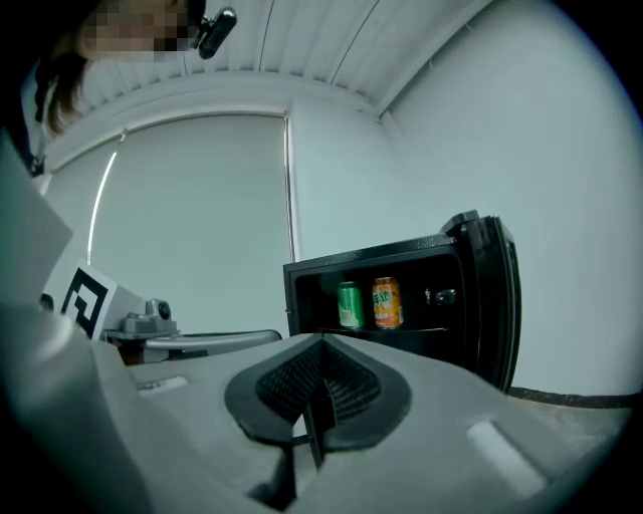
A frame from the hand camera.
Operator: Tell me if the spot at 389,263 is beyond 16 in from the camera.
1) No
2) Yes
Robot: 1)
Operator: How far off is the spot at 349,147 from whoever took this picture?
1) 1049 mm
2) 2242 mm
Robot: 1)
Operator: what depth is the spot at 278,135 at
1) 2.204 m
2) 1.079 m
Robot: 2)
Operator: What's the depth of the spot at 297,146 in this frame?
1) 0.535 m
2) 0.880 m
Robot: 2)
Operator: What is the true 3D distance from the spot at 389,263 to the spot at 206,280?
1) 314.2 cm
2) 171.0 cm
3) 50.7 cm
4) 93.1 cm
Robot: 4)
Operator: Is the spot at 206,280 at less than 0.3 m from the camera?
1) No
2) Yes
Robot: 1)
